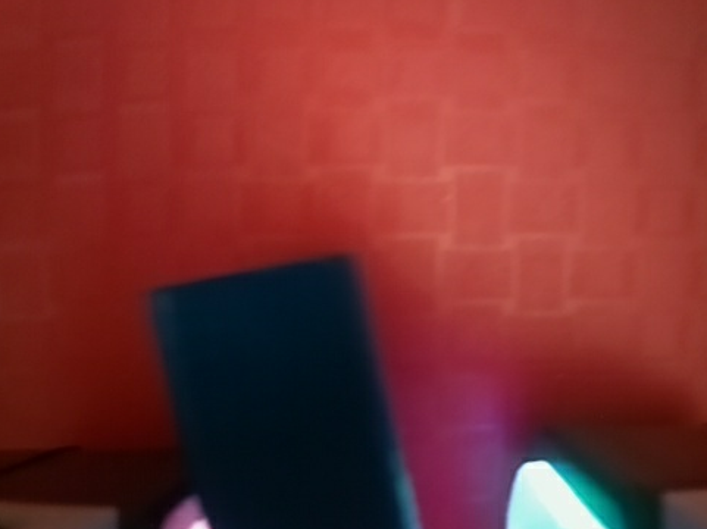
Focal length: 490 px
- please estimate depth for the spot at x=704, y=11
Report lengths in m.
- Approx. 0.078 meters.
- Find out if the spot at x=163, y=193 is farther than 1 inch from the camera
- Yes.
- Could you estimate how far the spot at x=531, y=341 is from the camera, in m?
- Approx. 0.078 meters.
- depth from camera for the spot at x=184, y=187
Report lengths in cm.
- Approx. 7.4 centimeters.
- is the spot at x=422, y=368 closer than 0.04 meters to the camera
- No.
